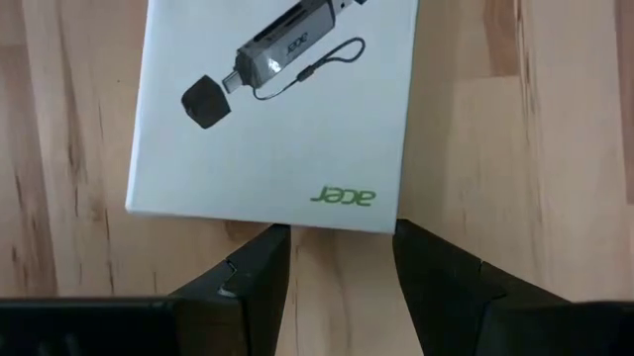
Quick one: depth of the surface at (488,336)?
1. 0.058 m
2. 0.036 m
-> 1.
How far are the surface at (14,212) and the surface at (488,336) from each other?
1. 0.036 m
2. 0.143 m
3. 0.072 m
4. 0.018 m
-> 2.
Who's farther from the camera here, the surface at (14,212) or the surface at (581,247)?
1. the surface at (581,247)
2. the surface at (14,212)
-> 1.
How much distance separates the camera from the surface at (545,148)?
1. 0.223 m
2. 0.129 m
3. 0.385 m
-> 2.
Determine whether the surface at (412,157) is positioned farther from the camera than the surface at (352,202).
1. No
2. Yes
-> 2.
